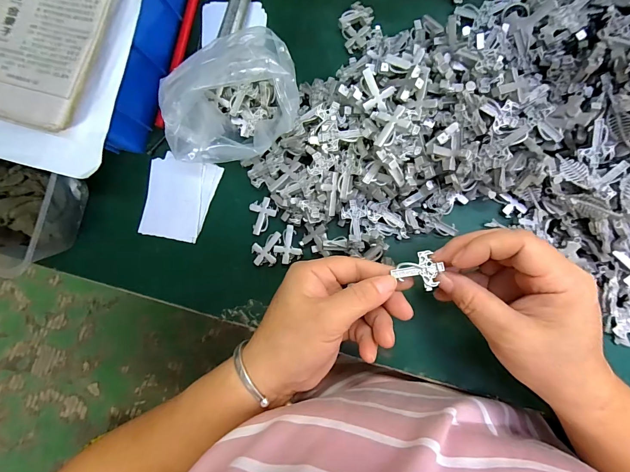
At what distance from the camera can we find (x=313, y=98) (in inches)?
11.34

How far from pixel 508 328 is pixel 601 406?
6.6 centimetres

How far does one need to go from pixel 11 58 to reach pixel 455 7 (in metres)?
0.349

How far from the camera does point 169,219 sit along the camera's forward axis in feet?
1.017

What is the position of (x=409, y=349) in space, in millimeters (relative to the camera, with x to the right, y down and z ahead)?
(81, 97, 285)

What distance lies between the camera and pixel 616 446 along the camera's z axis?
190 millimetres

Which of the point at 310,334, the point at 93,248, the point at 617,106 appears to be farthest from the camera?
the point at 93,248

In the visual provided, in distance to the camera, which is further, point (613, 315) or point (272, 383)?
point (613, 315)

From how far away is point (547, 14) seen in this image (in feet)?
0.873

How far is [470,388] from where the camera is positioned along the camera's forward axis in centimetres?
27.6

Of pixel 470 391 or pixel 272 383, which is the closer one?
pixel 272 383

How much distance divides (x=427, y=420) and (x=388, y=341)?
5.3cm

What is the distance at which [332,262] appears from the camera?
231mm

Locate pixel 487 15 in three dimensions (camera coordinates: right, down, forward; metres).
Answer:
(0.149, -0.191, 0.288)

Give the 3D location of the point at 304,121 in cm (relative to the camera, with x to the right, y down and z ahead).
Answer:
(-0.8, -9.4, 27.3)

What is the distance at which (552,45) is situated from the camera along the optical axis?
0.874ft

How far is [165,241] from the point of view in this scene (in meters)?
0.311

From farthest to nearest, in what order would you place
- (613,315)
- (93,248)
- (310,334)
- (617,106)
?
(93,248)
(613,315)
(617,106)
(310,334)

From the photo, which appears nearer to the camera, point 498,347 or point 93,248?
point 498,347

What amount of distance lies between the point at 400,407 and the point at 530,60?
28.6cm

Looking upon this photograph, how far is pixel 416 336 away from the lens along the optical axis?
28.4 centimetres

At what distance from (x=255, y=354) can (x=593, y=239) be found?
26.5 centimetres

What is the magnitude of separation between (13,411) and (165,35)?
4.671 feet
